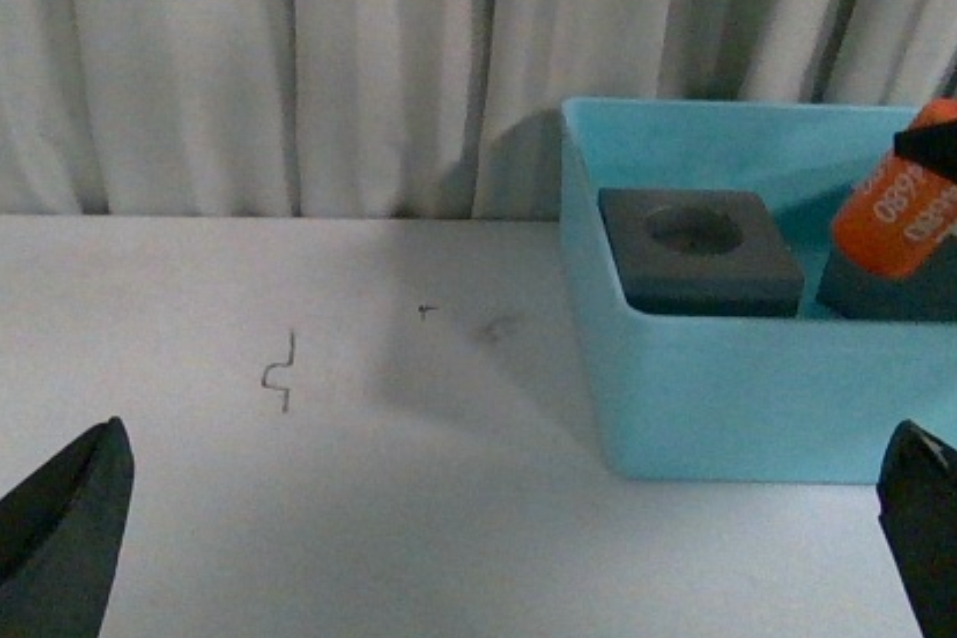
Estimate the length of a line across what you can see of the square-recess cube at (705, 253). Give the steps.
Physical size ~ 8.9 cm
Endpoints: (613, 253), (791, 253)
Size in pixels = 791 - 613 = 178 px
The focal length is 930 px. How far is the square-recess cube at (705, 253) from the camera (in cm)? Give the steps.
Depth = focal length * physical size / size in pixels = 930 * 8.9 / 178 = 46.5 cm
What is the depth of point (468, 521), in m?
0.426
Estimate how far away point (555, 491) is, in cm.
44.2
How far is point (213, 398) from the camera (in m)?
0.494
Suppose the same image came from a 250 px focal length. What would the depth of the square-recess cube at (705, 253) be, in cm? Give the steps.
Depth = focal length * physical size / size in pixels = 250 * 8.9 / 178 = 12.5 cm
